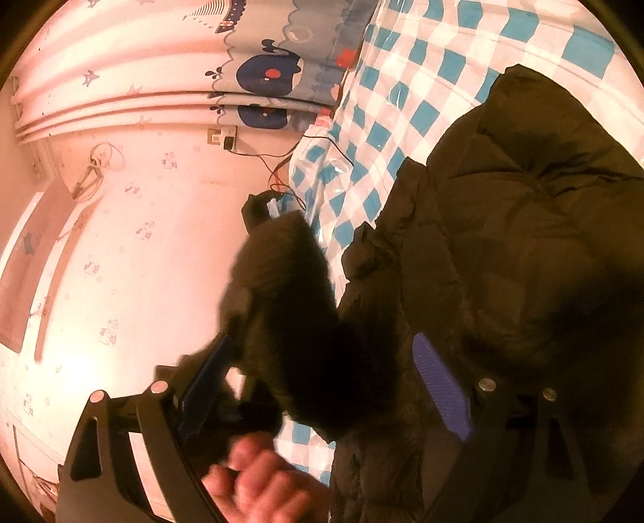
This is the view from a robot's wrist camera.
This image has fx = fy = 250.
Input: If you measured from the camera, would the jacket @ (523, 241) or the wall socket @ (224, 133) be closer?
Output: the jacket
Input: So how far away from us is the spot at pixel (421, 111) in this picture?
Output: 33.9cm
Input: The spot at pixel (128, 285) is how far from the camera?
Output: 83.4cm
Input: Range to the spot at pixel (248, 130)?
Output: 94.8cm
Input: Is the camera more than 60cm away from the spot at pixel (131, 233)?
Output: yep
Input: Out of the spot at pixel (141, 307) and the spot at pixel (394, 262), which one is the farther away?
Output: the spot at pixel (141, 307)
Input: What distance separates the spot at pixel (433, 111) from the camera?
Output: 31.0cm
